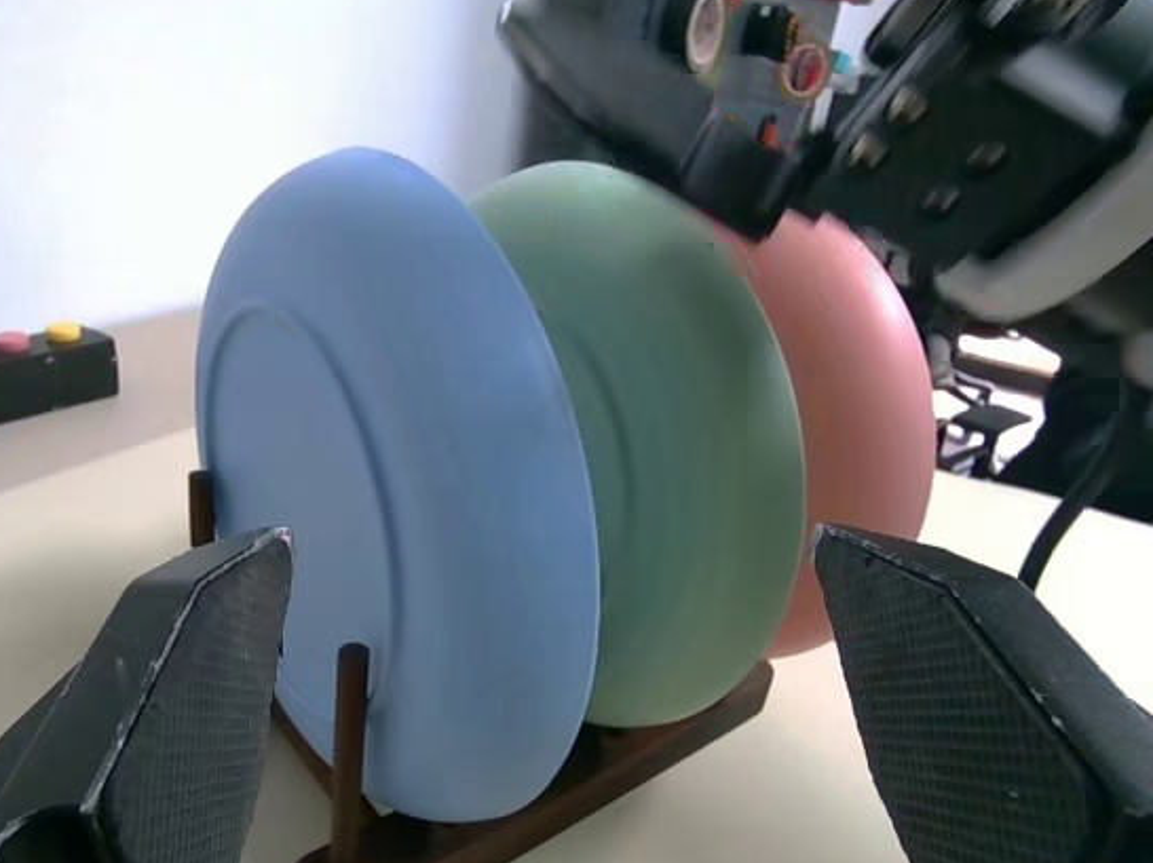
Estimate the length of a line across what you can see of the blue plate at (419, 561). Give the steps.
Real size ≈ 16.7 cm
Edges: (314, 163), (488, 818)
Apparent size = √((488 - 314)² + (818 - 163)²) = 678 px
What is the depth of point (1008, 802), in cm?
6.5
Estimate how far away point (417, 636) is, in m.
0.188
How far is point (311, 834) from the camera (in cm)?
27.0
